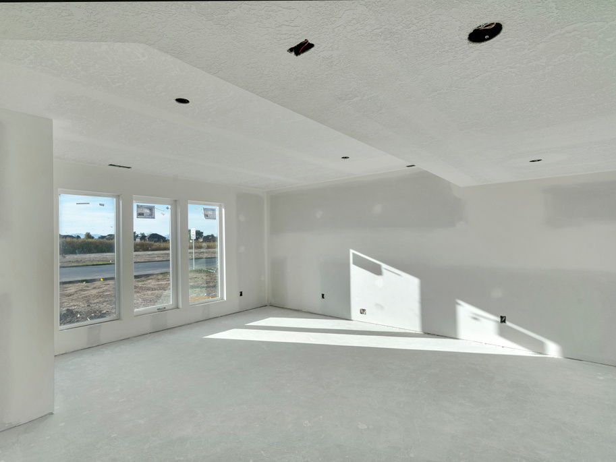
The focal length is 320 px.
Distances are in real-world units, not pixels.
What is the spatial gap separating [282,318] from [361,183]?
2.85m

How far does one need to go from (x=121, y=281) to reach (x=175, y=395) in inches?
95.0

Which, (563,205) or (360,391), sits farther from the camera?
(563,205)

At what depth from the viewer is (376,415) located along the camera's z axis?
264 cm

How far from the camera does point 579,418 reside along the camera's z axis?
2.53m

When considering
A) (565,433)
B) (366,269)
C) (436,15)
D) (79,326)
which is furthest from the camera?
(366,269)

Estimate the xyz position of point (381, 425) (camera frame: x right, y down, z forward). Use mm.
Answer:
(572, 1511, 2487)

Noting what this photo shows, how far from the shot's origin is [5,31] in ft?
4.03

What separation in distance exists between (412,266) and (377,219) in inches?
39.1

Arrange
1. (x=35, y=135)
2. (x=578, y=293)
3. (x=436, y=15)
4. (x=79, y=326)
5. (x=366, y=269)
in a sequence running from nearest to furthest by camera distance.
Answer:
(x=436, y=15), (x=35, y=135), (x=578, y=293), (x=79, y=326), (x=366, y=269)

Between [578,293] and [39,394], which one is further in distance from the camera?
[578,293]

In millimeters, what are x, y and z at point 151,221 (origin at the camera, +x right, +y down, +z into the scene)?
(-2540, -152, 5281)

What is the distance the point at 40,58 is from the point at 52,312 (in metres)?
2.09

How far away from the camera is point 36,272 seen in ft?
9.06

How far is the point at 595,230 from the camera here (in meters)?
3.67

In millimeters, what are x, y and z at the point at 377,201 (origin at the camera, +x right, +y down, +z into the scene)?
(1196, -496, 5509)

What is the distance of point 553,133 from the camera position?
2.34 meters

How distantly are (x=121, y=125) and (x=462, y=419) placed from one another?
152 inches

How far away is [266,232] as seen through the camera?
23.5 ft

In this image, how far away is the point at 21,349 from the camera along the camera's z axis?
2656 mm

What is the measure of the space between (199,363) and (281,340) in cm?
121

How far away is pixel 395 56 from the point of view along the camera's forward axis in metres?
1.34

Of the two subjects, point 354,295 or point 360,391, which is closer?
point 360,391
